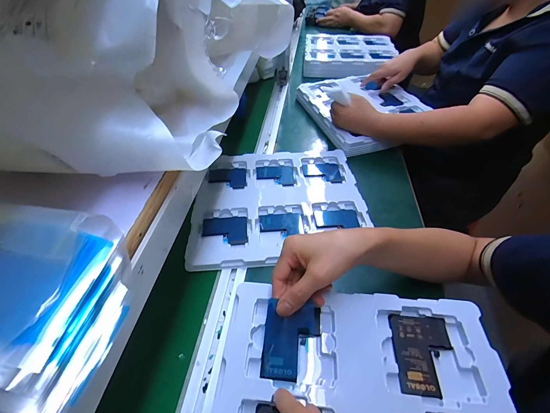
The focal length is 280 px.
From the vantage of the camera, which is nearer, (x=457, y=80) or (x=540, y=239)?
(x=540, y=239)

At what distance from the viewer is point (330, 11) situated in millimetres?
1219

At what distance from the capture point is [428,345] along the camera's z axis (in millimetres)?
301

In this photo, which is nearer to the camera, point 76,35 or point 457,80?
point 76,35

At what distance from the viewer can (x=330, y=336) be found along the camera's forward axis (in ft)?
1.002

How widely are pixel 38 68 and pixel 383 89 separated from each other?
0.774 m

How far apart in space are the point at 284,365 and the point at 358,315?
99mm

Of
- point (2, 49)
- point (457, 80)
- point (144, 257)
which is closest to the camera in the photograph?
point (2, 49)

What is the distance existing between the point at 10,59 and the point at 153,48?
76mm

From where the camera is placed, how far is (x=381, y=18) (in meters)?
1.075

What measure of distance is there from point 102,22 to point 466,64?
773 mm

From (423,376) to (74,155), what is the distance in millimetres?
367

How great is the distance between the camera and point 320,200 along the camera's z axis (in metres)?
0.526

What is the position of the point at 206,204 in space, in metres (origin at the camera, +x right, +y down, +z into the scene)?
(-0.127, -0.003, 0.519)

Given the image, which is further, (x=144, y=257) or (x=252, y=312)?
(x=252, y=312)

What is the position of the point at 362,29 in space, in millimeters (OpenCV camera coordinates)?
(377, -763, 1203)

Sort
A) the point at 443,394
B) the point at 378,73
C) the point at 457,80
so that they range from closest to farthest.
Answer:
the point at 443,394 → the point at 457,80 → the point at 378,73

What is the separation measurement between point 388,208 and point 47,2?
52.2cm

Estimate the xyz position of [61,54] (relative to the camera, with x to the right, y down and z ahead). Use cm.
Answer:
(-12.3, -8.8, 16.1)

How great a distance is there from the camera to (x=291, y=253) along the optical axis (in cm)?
30.4

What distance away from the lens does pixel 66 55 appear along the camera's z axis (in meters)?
0.162

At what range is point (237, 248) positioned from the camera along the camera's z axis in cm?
46.0

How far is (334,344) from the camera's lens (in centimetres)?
29.9
